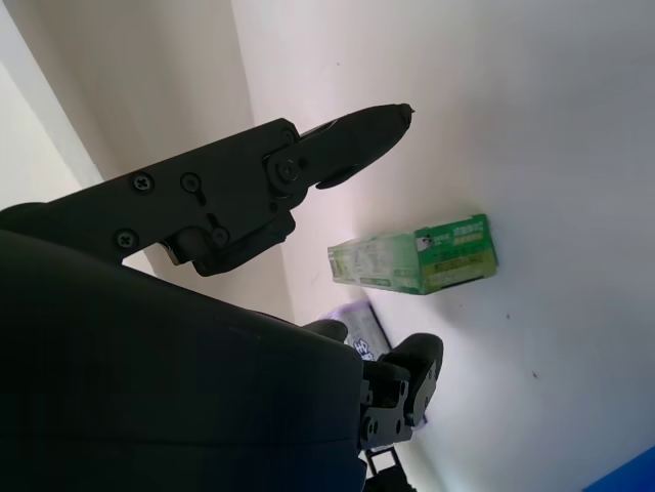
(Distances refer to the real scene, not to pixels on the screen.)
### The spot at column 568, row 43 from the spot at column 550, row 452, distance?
16.7cm

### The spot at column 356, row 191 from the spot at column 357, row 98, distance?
7.4cm

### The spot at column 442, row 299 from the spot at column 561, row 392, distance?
8.1cm

